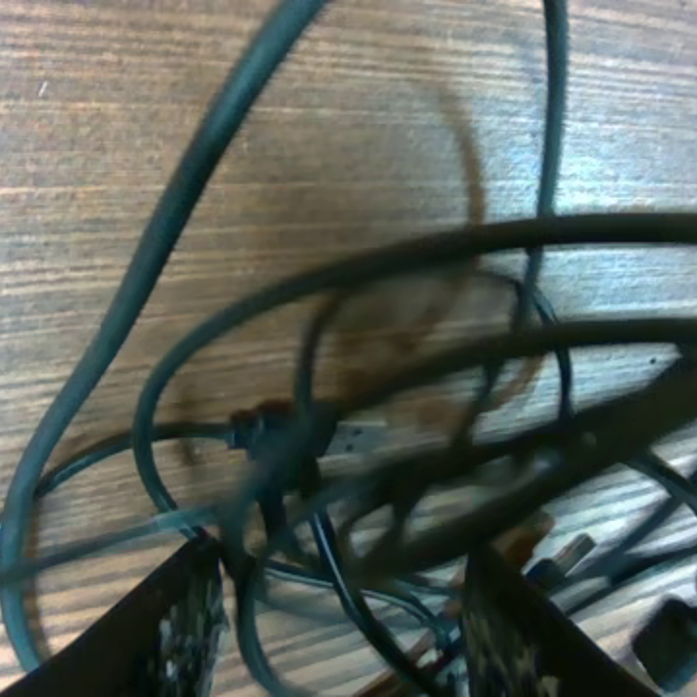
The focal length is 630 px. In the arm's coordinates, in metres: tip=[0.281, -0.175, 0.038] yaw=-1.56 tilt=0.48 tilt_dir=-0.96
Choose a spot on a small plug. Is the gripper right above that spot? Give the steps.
Small plug: at (308, 436)
Spot straight below the gripper: (254, 457)
Offset right in the picture ≈ 0.013 m
Offset up in the picture ≈ 0.004 m
Picture right, in the arm's axes = (cos(yaw), sin(yaw)) = (cos(-1.56), sin(-1.56)) = (0.011, -1.000)
Picture up, in the arm's axes = (-sin(yaw), cos(yaw)) = (1.000, 0.011)
Move = offset right · picture right + offset up · picture up = 0.013 · (0.011, -1.000) + 0.004 · (1.000, 0.011) = (0.004, -0.013) m
Goal = tip + move = (0.281, -0.175) + (0.004, -0.013) = (0.285, -0.188) m
Distance to move = √(0.004² + (-0.013)²) = 0.014 m
Lined up (within 0.02 m)? 0.014 < 0.02, so yes
